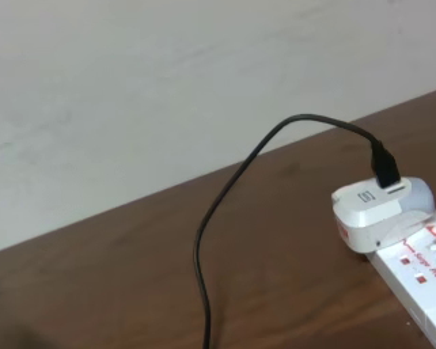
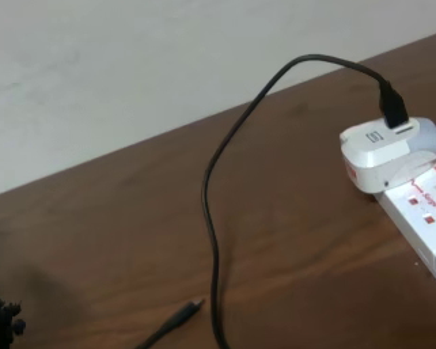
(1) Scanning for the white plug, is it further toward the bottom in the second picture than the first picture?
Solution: No.
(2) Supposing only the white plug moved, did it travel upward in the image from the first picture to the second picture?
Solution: Yes.
